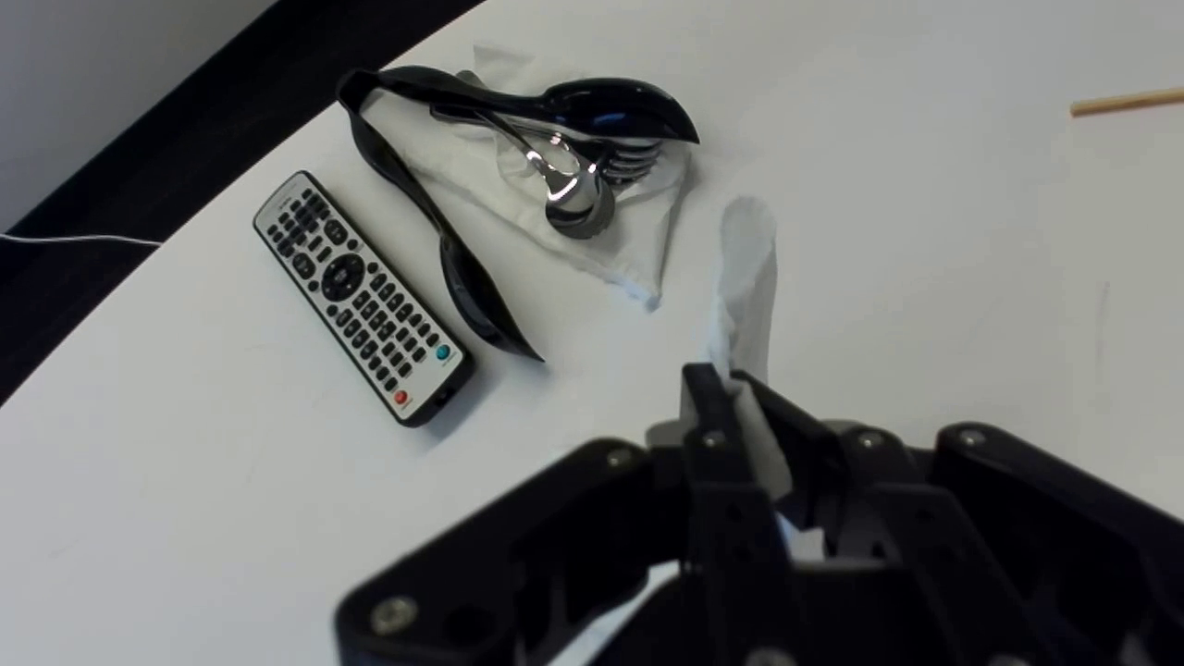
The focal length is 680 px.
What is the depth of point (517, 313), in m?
0.37
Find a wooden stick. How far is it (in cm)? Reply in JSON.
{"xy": [1112, 104], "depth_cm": 29.2}
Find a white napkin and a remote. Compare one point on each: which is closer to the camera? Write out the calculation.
White napkin: at (454, 154), depth: about 41.7 cm
Remote: at (409, 354), depth: about 36.0 cm
Depths: 36.0 < 41.7
Answer: remote
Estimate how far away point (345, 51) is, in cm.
182.9
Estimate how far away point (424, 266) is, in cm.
40.4
